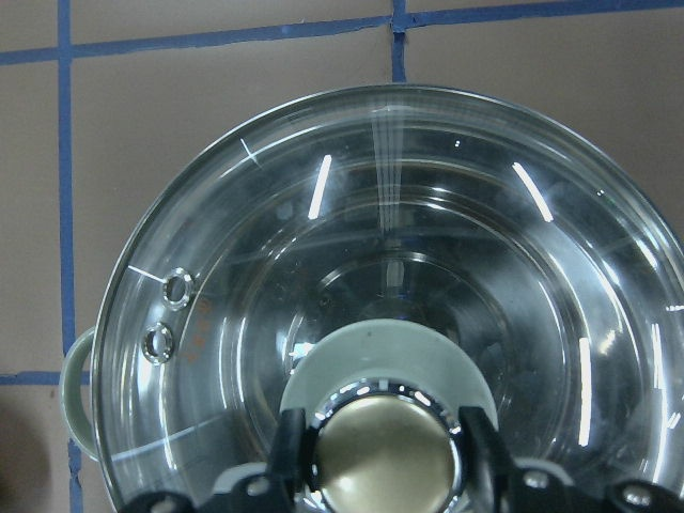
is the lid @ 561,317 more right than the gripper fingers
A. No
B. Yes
B. Yes
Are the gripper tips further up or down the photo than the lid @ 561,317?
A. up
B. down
B. down
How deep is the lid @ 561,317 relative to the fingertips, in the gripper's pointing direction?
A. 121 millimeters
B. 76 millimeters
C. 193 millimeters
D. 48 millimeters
B. 76 millimeters
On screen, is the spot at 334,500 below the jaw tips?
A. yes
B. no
A. yes
